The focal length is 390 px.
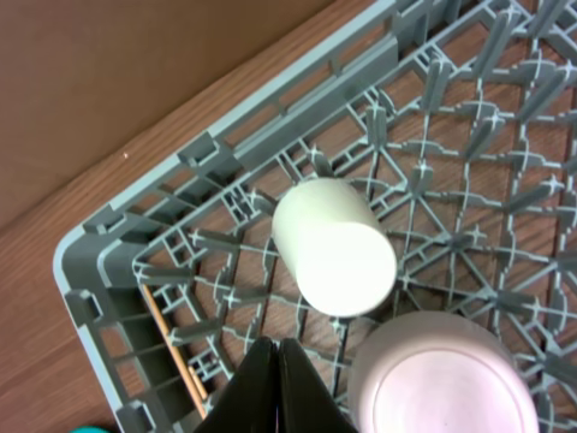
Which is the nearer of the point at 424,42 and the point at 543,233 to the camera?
the point at 543,233

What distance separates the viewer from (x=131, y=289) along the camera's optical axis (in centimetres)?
36.2

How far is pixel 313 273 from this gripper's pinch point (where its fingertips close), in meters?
0.119

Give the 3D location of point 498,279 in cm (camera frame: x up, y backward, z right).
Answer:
(-4.9, -30.4, 16.1)

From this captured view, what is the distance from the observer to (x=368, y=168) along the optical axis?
0.343 meters

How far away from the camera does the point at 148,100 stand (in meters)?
0.378

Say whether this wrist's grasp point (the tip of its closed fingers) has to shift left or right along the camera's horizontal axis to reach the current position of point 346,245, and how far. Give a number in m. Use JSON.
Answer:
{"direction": "right", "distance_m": 0.034}

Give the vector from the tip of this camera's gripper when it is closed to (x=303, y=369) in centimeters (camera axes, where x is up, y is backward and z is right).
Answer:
(0.5, 2.1, 0.6)

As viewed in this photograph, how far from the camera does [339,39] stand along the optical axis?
0.272 meters

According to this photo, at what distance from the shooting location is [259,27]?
369mm

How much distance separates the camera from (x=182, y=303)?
1.183ft

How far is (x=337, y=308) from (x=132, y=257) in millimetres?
236

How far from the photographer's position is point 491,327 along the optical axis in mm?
302

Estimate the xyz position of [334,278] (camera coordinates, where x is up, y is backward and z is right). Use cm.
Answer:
(-3.3, -21.2, 2.5)

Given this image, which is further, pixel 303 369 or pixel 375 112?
pixel 375 112

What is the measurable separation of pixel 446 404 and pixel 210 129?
235 millimetres

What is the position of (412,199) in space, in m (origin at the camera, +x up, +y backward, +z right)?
(0.014, -0.326, 0.103)

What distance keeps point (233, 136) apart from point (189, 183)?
0.054m

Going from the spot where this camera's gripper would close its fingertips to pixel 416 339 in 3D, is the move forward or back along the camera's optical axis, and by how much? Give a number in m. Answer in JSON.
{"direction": "forward", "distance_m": 0.143}

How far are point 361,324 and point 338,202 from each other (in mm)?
147

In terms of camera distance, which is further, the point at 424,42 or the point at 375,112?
the point at 424,42

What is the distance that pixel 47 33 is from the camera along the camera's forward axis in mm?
266

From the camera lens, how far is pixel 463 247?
0.966 feet

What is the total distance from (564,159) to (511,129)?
0.148ft

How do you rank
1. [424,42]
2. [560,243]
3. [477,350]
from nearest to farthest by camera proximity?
[477,350]
[560,243]
[424,42]

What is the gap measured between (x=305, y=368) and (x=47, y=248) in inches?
17.32

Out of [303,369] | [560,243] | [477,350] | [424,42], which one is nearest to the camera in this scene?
[303,369]
